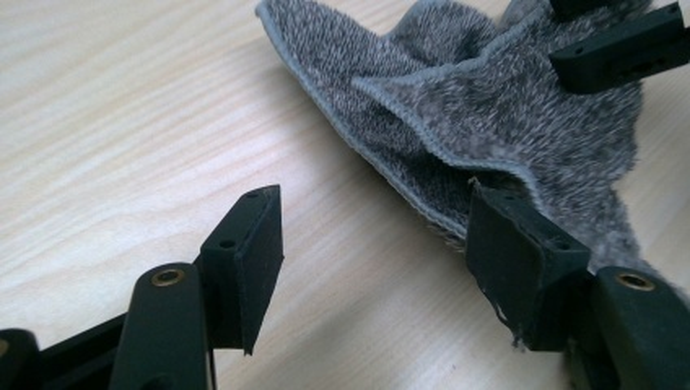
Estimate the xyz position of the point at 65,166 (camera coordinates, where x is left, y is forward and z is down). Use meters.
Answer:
(0.126, 0.158, -0.013)

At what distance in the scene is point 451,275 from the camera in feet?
0.508

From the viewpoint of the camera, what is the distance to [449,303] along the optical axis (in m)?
0.149

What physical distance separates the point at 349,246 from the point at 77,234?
0.113 meters

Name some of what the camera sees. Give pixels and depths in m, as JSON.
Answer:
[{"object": "cloth", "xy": [489, 114], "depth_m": 0.163}]

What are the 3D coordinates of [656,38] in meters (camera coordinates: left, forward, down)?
(-0.108, 0.122, -0.055)

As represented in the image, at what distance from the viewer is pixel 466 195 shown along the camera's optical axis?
0.147 metres

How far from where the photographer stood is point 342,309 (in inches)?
5.67

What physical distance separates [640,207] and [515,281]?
0.158 m

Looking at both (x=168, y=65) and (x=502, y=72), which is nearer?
(x=502, y=72)

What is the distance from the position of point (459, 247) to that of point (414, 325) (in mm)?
37

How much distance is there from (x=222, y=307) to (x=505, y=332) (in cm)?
12.3

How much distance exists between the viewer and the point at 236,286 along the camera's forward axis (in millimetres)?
70

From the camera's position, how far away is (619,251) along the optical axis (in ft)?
0.511

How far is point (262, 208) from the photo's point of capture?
8.6 centimetres

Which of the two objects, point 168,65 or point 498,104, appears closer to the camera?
point 498,104

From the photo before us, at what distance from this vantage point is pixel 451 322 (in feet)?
0.480

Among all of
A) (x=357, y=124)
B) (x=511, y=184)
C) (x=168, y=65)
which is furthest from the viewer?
(x=168, y=65)
